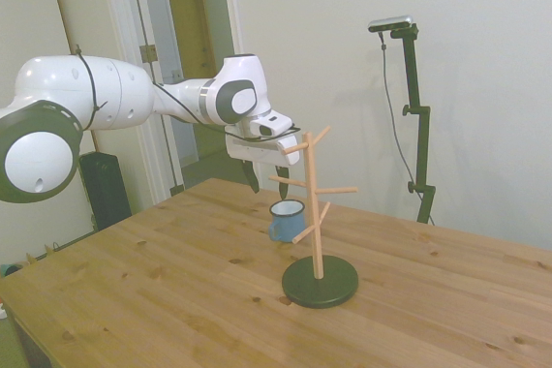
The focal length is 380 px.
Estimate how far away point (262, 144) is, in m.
0.87
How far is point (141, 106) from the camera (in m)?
0.58
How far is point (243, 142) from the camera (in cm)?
90.8
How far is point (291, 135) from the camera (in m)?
0.84
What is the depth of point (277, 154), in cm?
84.8
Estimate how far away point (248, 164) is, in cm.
93.6
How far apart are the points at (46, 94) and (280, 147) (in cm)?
47.1
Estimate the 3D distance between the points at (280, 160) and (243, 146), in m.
0.11
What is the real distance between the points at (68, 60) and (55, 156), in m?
0.15
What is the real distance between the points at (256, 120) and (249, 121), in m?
0.01
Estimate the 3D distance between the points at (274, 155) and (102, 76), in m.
0.42
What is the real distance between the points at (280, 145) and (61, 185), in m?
0.47
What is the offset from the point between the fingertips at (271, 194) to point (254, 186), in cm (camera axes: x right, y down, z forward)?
-4.4, -1.7, 1.2
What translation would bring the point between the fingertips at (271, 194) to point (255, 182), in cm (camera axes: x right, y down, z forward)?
-4.1, -2.7, 1.1
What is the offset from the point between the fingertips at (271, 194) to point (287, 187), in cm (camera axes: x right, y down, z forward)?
3.7, -2.2, -3.8
